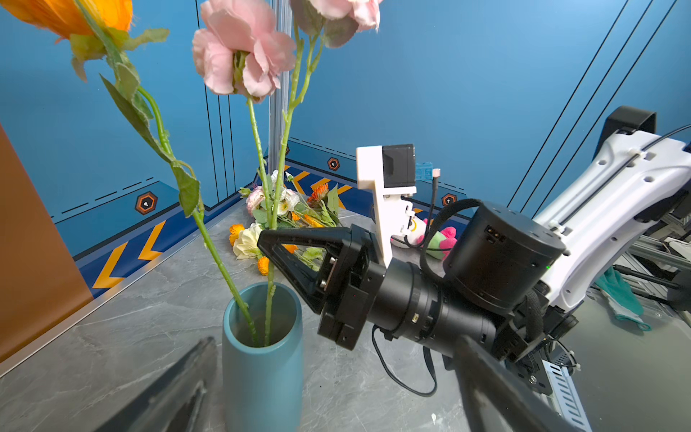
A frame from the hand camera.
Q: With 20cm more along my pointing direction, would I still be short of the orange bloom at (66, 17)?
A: no
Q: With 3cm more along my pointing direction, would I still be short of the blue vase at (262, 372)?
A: yes
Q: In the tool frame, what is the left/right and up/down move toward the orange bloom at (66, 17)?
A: Move 5.7in to the left and 4.6in up.
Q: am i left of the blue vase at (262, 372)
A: no
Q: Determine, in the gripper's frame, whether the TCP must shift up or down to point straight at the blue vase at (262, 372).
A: Go down.
